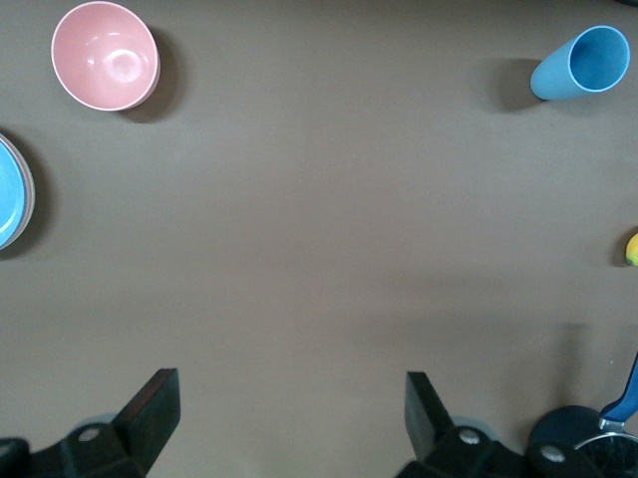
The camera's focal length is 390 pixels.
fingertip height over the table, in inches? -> ~17.3 inches.
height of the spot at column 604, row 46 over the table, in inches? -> ~2.9 inches.
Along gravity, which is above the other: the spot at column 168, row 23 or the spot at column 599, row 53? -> The spot at column 599, row 53.
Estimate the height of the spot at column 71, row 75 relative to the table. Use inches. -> ~1.6 inches.
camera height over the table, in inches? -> ~23.3 inches.
